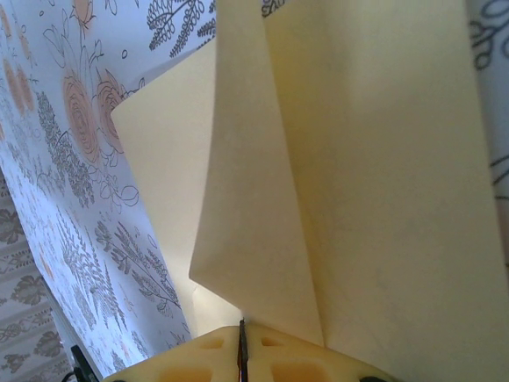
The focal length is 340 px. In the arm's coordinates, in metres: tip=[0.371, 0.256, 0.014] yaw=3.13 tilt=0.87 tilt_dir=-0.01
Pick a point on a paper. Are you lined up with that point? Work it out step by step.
Paper: pixel (376, 101)
Spot straight below the gripper: (255, 333)
Offset right in the image ≈ 0.026 m
Offset up in the image ≈ 0.065 m
Image right, in the arm's axes = (cos(yaw), sin(yaw)) = (cos(3.13), sin(3.13)) = (-1.000, 0.012)
Image up, in the arm's axes = (-sin(yaw), cos(yaw)) = (-0.012, -1.000)
Move = offset right × image right + offset up × image up = 0.026 × (-1.000, 0.012) + 0.065 × (-0.012, -1.000) = (-0.027, -0.065) m
Goal = tip + move = (0.371, 0.256) + (-0.027, -0.065) = (0.344, 0.191) m
Length of the move = √((-0.027)² + (-0.065)²) = 0.070 m
Lined up (within 0.02 m)? 0.070 ≥ 0.02, so no
